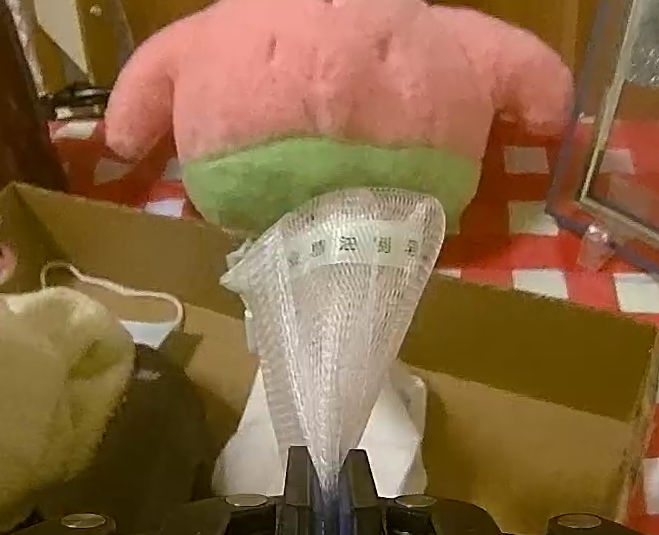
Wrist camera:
Prompt: Given 20cm, is the point at 336,33 nearer the camera than that? Answer yes or no.
Response: No.

Prompt: Given 25cm, is the point at 158,157 nearer the camera than that? Answer yes or no.
Response: No.

Prompt: Given 60cm, is the point at 450,103 nearer the camera than that? Answer yes or no.
Response: Yes.

Prompt: Given 50cm, is the point at 515,344 nearer the camera than that? Answer yes or no.
Response: Yes.

